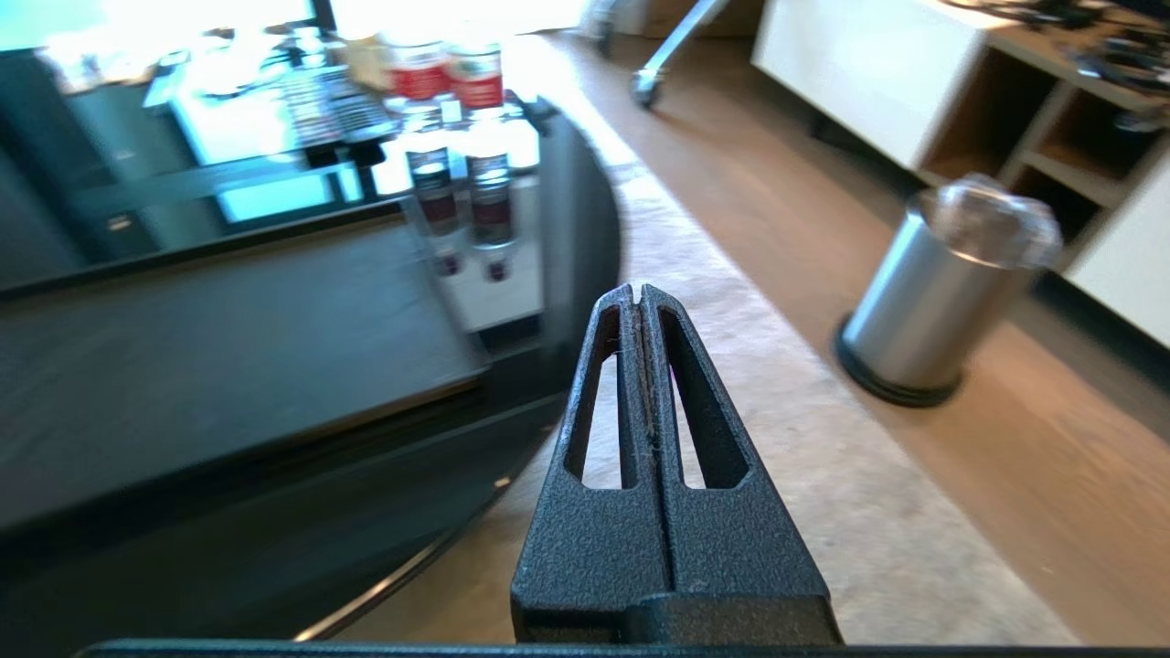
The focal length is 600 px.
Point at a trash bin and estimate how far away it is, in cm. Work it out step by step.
Location: (941, 293)
Opposite edges: (864, 388), (1009, 194)
Apparent size = sqrt((1009 - 864)^2 + (388 - 194)^2) = 242 px
True size ≈ 37.4 cm
Depth = focal length * true size / apparent size = 600 * 37.4 / 242 = 92.7 cm
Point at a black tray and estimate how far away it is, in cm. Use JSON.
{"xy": [209, 320], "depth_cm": 47.1}
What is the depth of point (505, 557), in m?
0.82
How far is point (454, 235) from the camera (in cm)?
59.3
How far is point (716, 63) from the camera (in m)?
1.92
